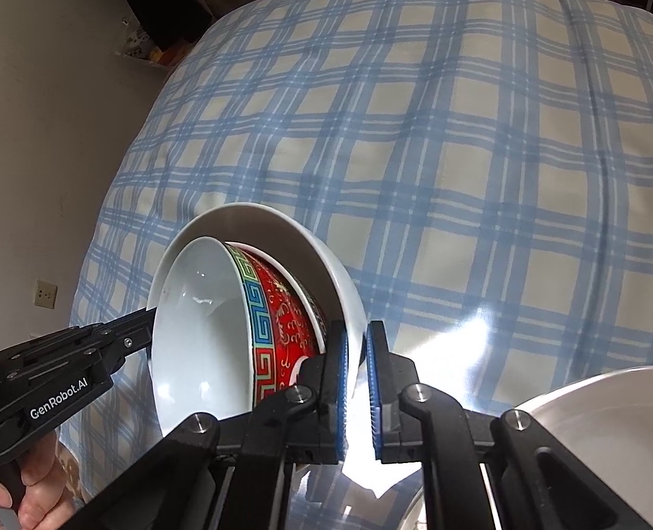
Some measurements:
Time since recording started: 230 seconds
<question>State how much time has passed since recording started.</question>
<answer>230 seconds</answer>
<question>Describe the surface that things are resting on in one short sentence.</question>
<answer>Things are resting on a table covered with a blue and white checked cloth.</answer>
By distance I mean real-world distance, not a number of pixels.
<question>I'm wondering how far the point at (389, 51) is from the point at (192, 23).</question>
<answer>87.6 cm</answer>
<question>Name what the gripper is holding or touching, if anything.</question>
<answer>The rim of a white bowl</answer>
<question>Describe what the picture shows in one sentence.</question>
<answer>A black gripper is at the edge of a large white bowl with smaller bowls nested in it, including one with a red patterned outside, on a blue and white checked tablecloth, with another white dish at the lower right.</answer>
